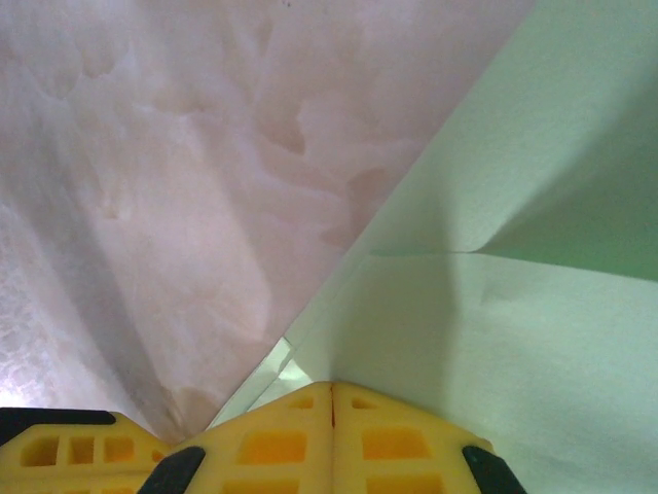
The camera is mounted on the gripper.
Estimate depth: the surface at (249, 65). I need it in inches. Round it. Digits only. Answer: 3
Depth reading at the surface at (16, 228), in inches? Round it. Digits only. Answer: 8
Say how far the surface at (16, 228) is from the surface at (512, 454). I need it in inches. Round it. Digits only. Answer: 9
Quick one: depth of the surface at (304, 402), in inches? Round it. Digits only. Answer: 3
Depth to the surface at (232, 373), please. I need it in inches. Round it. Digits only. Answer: 5
